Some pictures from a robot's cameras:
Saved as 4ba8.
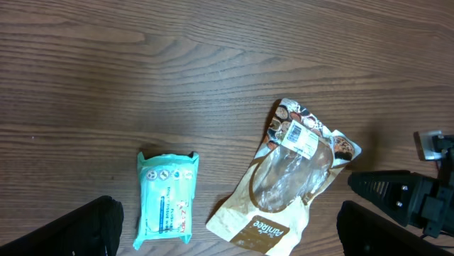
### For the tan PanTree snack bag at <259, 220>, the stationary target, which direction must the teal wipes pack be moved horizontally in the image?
Right

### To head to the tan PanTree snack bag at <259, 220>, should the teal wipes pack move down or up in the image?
Down

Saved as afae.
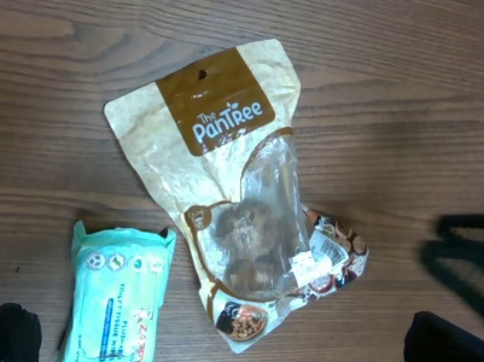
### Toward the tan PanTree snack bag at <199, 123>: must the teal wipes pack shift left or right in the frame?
Right

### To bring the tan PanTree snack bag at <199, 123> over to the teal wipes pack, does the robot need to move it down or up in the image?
Down

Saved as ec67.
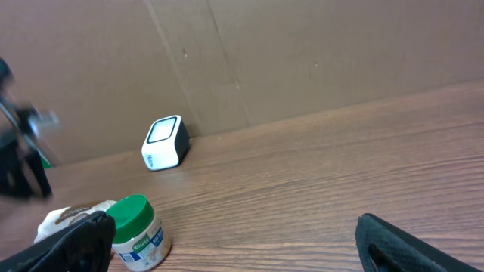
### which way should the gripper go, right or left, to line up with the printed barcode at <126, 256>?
Left

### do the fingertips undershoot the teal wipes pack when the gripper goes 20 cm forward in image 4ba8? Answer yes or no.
No

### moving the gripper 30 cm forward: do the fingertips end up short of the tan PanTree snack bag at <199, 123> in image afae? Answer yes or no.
No

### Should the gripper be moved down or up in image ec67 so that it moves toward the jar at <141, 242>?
Down

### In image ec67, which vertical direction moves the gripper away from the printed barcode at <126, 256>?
Up

